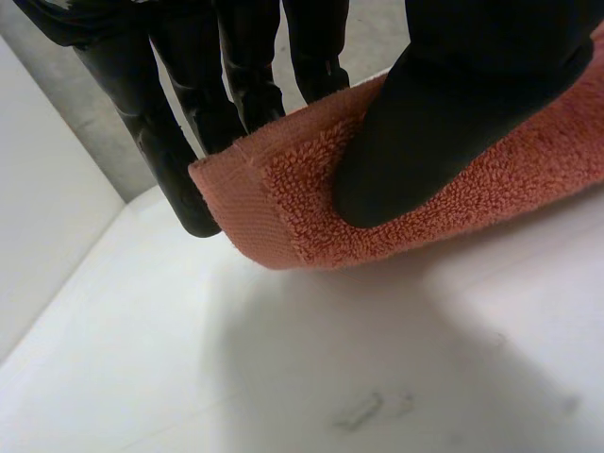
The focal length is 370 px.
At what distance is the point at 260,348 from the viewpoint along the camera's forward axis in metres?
0.161

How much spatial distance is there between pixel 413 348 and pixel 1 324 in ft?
1.223

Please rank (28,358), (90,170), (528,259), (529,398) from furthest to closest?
(90,170) → (28,358) → (528,259) → (529,398)

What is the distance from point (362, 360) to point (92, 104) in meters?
0.618

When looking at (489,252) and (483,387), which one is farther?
(489,252)

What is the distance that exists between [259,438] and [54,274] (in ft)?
1.281

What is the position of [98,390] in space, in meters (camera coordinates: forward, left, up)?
(0.201, 0.112, -0.088)

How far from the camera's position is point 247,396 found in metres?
0.141

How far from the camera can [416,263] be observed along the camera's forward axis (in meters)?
0.161

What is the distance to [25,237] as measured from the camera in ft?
1.315

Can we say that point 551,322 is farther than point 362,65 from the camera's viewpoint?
No

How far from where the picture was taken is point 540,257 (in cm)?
13.4

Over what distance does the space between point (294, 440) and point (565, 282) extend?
0.102m

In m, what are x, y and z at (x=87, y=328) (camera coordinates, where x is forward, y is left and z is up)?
(0.279, 0.164, -0.075)

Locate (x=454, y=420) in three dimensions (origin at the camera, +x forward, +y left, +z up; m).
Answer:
(0.101, -0.042, -0.053)

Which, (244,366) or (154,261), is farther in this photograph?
(154,261)

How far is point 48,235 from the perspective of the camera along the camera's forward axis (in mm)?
432

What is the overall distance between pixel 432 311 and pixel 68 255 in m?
0.456

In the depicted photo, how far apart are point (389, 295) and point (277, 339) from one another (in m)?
0.051

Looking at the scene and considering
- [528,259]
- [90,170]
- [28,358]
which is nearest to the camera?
[528,259]

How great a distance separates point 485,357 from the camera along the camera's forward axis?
0.112m

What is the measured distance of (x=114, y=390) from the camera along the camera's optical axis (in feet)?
0.634

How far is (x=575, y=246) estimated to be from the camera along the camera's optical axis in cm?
13.1
